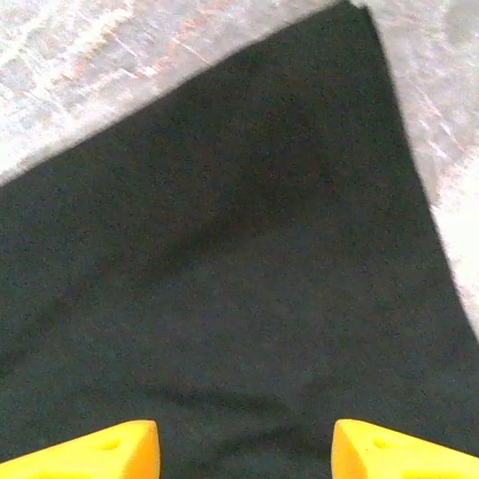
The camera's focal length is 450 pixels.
> Determine how far the end effector tips are from the black cloth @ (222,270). Measure in m.
The black cloth is located 0.060 metres from the end effector's fingertips.
